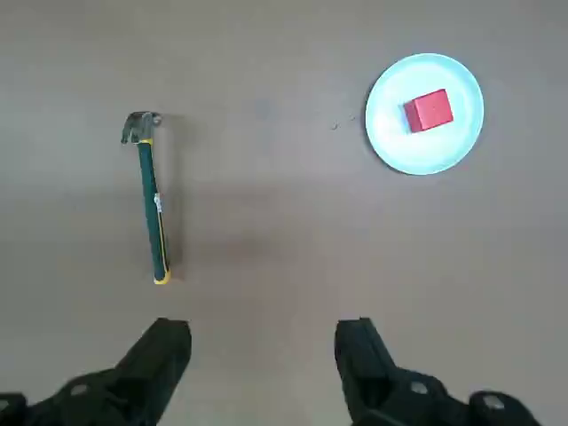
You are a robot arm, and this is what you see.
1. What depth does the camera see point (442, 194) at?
57.3 cm.
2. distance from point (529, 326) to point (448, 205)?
My estimate is 27.1 cm.
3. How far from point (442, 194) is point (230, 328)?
I'd say 43.7 cm.
